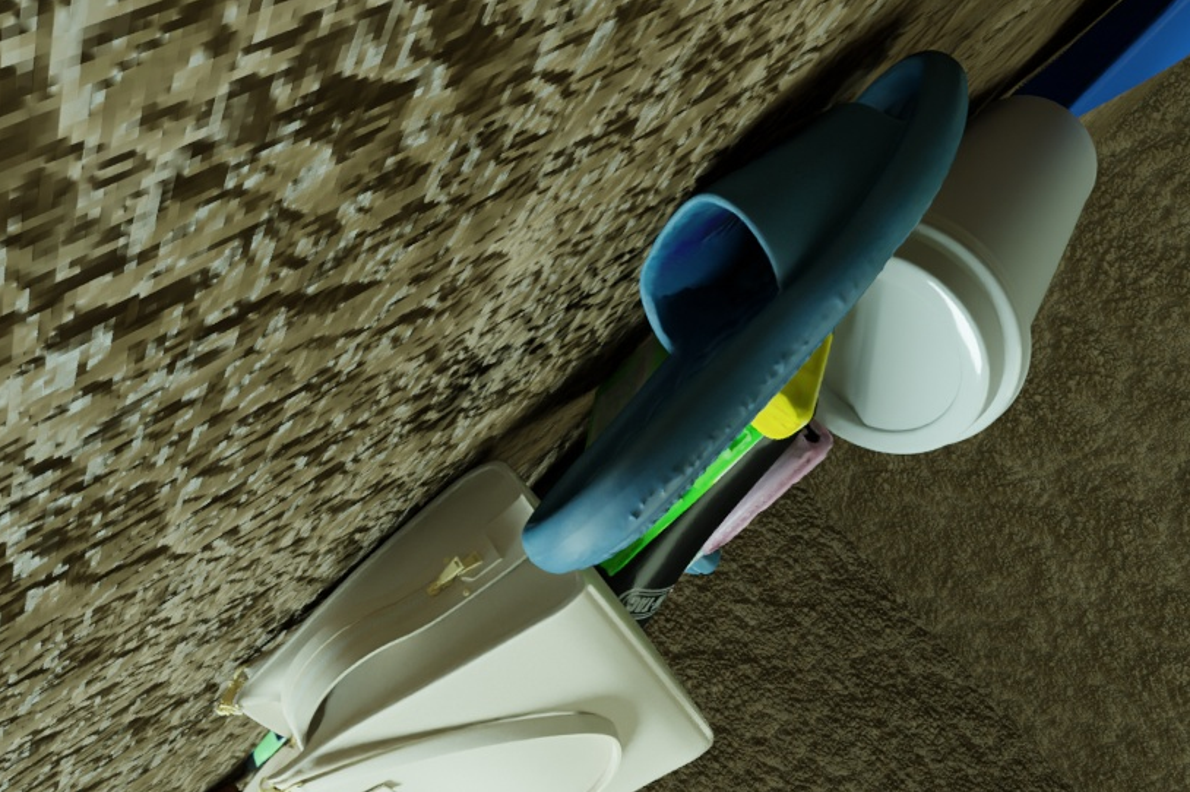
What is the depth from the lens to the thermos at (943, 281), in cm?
70.6
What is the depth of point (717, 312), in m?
0.401
